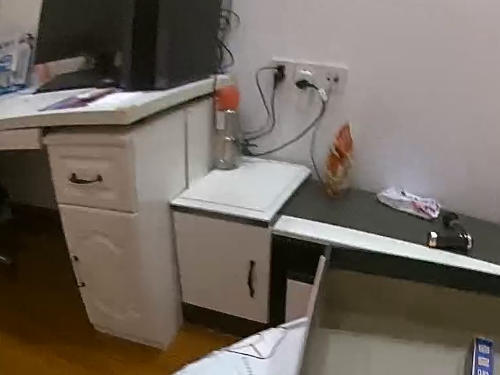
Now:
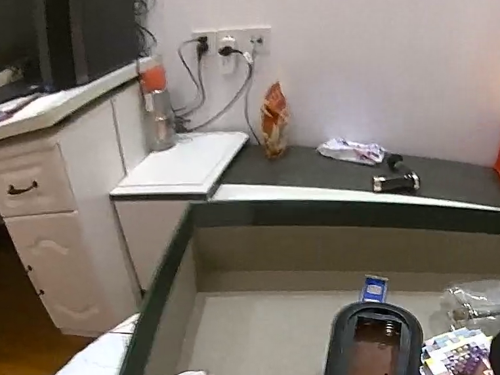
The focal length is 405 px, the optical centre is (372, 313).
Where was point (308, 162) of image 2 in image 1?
[368, 207]
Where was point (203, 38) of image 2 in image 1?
[281, 66]
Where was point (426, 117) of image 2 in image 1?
[483, 180]
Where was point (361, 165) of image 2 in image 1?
[418, 218]
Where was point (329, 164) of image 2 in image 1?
[388, 213]
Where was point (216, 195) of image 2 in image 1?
[278, 225]
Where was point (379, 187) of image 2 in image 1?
[435, 243]
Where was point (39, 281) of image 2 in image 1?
[83, 274]
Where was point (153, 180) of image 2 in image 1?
[215, 198]
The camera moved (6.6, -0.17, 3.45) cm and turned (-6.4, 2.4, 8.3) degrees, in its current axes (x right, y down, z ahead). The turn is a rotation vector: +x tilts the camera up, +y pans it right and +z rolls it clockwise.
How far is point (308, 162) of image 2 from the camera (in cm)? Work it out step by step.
Same point in image 1: (368, 207)
Lens distortion: too large to triangulate
Depth ≈ 109.5 cm
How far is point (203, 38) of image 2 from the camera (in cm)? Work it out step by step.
Same point in image 1: (281, 66)
Lens distortion: too large to triangulate
Depth ≈ 91.7 cm
